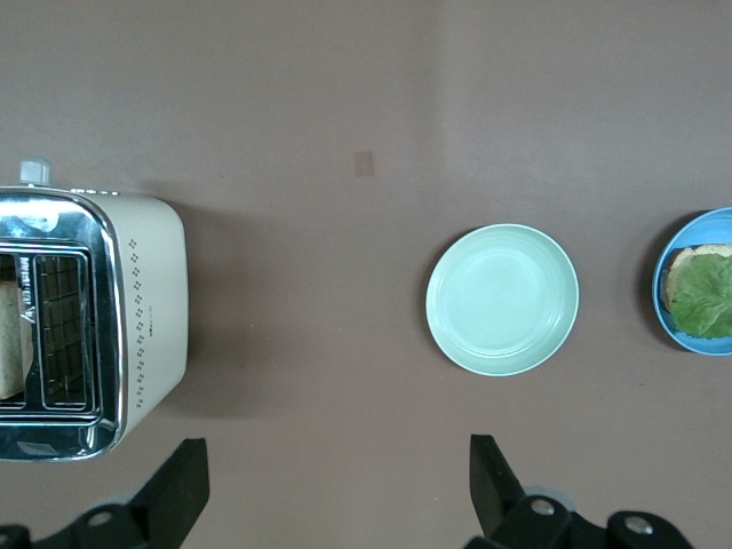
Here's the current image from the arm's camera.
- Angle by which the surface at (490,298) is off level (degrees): 1°
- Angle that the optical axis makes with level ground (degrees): 82°
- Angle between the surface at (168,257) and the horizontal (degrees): 89°
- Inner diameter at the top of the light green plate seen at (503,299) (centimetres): 18.4 cm
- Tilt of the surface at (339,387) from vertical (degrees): 90°
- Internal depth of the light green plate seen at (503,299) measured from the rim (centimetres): 1.3 cm
